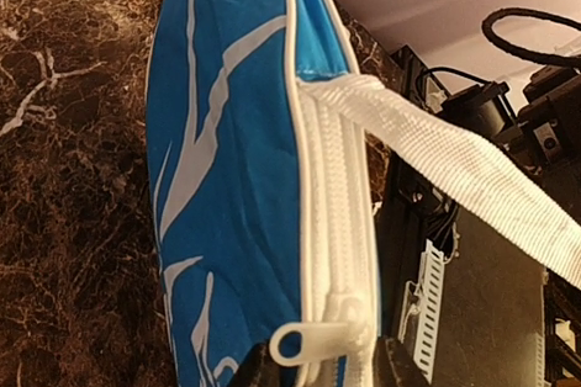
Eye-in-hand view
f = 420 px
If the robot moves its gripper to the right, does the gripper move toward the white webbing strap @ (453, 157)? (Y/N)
Y.

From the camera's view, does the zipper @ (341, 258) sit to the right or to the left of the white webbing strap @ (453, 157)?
left

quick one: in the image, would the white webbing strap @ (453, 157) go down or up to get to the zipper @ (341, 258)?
down

